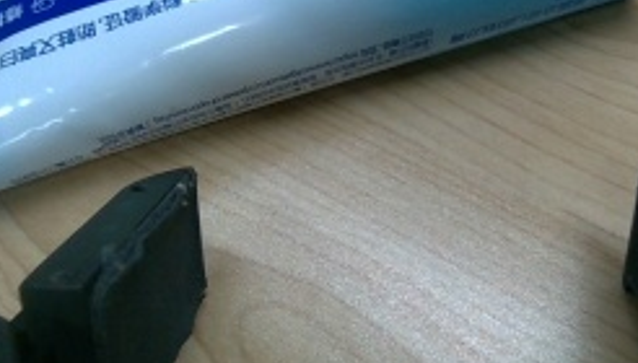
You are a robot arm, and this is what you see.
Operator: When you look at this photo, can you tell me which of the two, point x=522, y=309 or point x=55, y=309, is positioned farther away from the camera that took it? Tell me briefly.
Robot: Point x=522, y=309, it's more distant.
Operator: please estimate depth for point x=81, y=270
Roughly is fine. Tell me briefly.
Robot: I'd say 66 mm.
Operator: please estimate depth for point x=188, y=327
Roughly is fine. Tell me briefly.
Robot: Depth: 98 mm.
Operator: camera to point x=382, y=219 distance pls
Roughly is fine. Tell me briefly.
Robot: 112 mm from the camera.
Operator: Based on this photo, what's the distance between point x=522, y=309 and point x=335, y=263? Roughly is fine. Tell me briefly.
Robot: My estimate is 36 mm.
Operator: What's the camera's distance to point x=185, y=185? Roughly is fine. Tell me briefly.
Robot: The depth is 90 mm.
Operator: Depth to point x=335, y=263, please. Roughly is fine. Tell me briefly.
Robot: About 108 mm from the camera.
